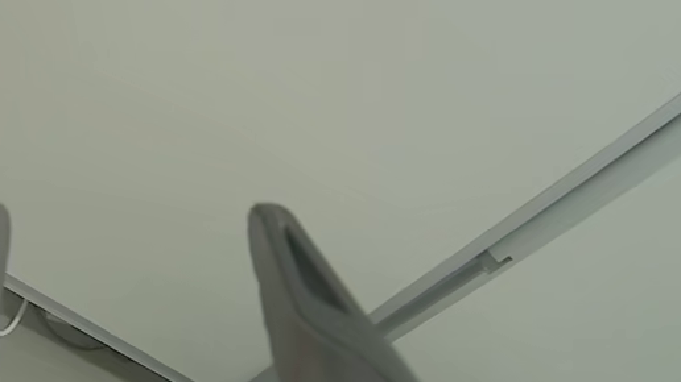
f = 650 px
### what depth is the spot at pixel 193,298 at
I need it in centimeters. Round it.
About 81 cm

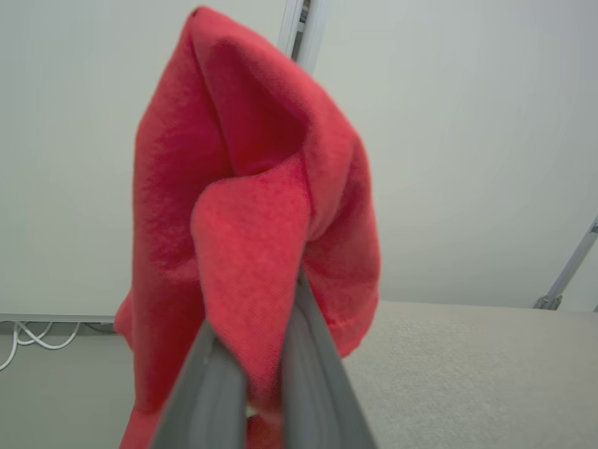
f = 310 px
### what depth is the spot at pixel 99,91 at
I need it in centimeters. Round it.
About 47 cm

